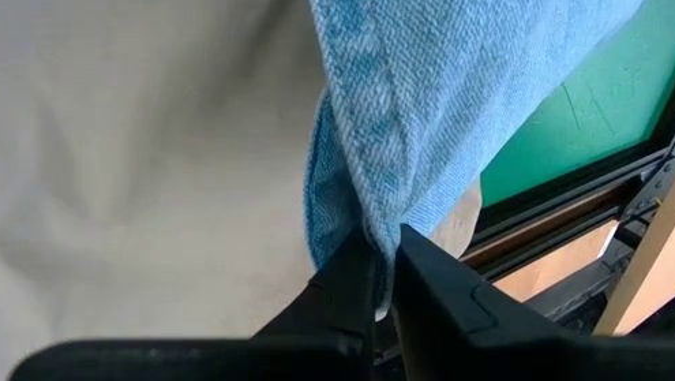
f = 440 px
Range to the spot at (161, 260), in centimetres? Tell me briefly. That's 20.0 centimetres.
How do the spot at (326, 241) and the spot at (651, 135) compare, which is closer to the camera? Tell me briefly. The spot at (326, 241), by the look of it.
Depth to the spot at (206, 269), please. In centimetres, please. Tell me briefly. 21.8 centimetres.
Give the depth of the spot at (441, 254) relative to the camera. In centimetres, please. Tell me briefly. 8.6 centimetres or so.
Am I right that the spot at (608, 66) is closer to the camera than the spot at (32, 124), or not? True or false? false
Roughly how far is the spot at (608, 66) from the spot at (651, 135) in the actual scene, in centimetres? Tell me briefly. roughly 16.4 centimetres
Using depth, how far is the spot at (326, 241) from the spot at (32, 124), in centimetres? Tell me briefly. 11.1 centimetres or so.
